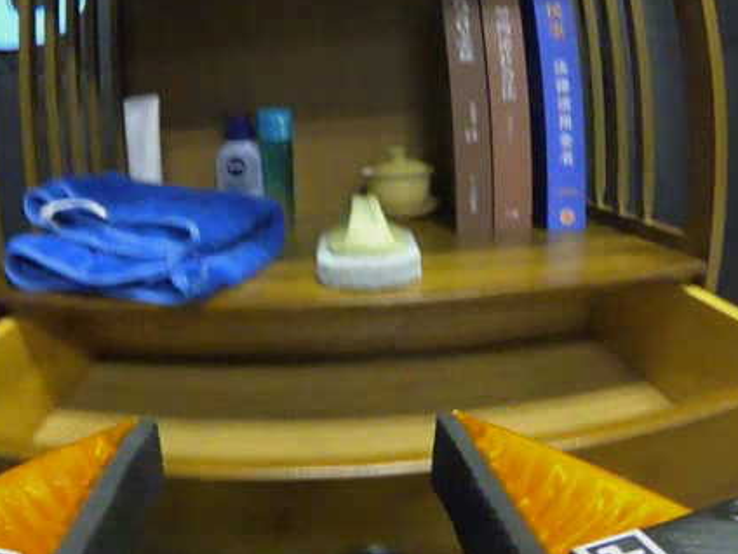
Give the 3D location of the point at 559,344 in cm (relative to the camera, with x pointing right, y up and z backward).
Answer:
(18.3, -7.8, -52.6)

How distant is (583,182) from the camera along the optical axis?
50.6 centimetres

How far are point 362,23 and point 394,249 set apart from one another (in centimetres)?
39.6

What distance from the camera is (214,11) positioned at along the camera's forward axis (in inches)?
23.63

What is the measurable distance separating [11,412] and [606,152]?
58.1 cm

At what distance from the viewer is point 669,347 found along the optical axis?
400 millimetres

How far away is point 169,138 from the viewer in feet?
2.12

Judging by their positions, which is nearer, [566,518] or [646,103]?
[566,518]

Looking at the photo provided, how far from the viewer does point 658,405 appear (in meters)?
0.40

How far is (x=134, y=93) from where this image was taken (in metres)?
0.62

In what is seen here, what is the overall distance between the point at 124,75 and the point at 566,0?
520 millimetres

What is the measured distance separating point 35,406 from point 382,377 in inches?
11.17

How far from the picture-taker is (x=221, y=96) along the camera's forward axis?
635 mm

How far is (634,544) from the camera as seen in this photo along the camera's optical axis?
7.5 centimetres

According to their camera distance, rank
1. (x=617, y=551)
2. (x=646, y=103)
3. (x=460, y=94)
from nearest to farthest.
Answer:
(x=617, y=551), (x=646, y=103), (x=460, y=94)

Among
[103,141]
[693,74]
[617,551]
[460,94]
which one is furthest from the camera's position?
[103,141]

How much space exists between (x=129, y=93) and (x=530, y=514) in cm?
69.0

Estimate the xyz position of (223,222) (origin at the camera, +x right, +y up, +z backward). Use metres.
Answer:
(-0.105, 0.045, -0.404)

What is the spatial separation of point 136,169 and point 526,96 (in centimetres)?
42.5

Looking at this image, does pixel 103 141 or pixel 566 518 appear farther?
pixel 103 141

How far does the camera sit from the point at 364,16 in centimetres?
61.5

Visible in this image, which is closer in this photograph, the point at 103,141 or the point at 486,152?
the point at 486,152

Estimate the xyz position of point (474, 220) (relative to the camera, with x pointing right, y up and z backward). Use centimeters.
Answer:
(10.1, 5.9, -53.5)
